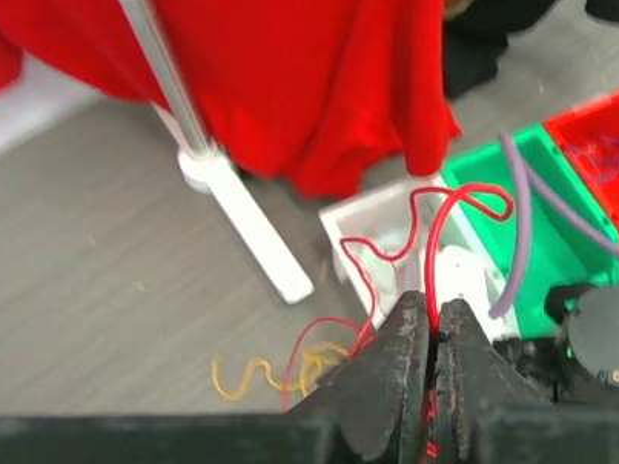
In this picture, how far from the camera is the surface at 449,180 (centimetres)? 62.1
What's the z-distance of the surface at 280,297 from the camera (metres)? 0.666
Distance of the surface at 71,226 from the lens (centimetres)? 72.2
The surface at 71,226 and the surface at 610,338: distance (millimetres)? 560
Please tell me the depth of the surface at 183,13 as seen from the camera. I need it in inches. 21.0
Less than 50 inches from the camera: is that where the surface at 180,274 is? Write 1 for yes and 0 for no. 1
